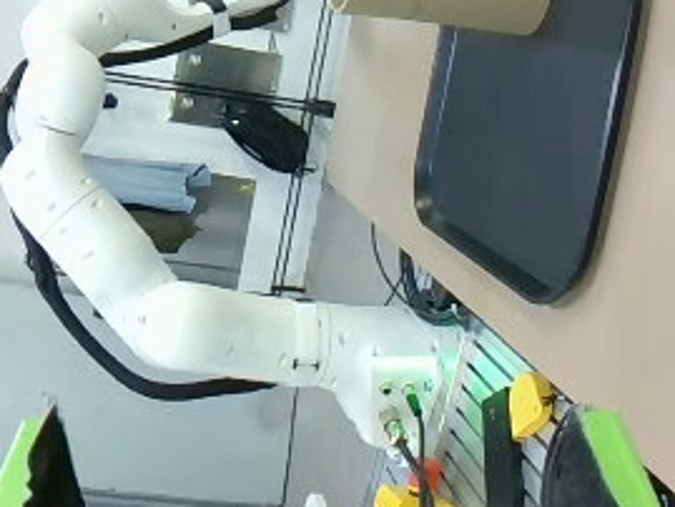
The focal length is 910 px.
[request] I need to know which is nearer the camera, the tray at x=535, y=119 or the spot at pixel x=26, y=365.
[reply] The tray at x=535, y=119
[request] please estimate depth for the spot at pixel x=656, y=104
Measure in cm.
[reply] Around 52.3 cm
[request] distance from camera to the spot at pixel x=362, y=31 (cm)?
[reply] Around 117.6 cm
